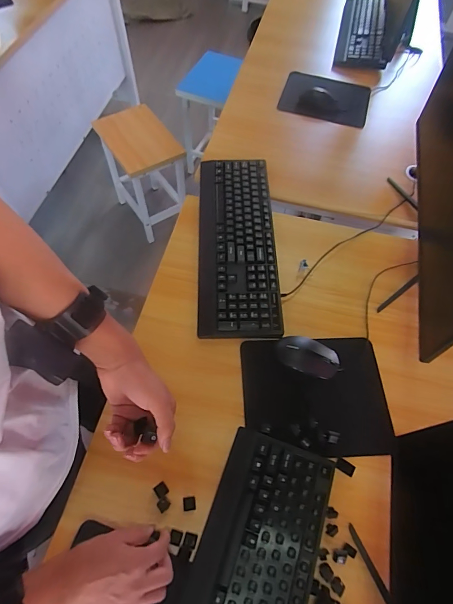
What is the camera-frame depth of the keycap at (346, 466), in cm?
54.8
